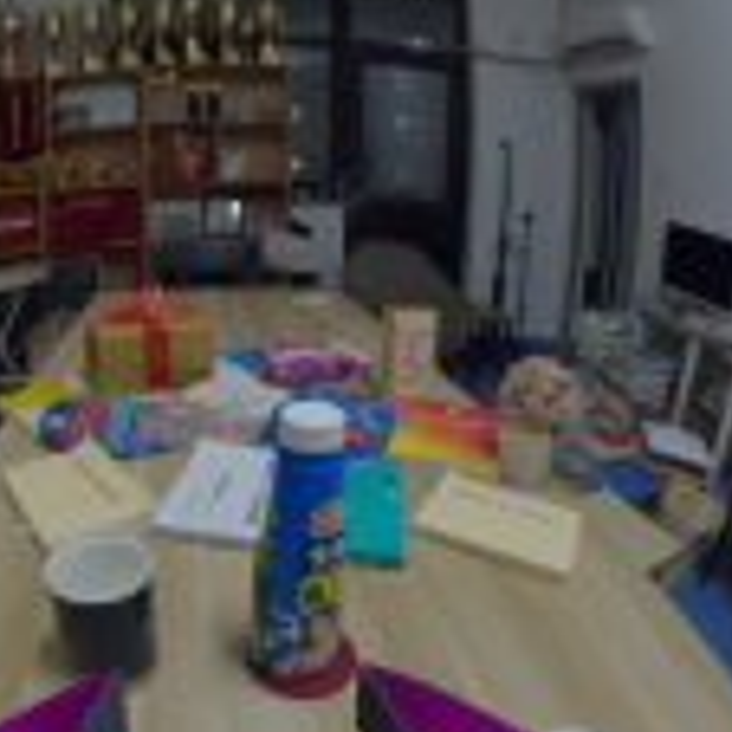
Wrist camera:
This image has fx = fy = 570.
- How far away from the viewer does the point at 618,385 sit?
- 231.5 cm
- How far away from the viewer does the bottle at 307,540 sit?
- 35.2 cm
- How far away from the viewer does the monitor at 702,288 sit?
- 247.9 cm
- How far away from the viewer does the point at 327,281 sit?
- 359.7 cm
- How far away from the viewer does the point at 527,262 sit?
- 357.5 cm
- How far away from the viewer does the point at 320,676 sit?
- 39.6 cm
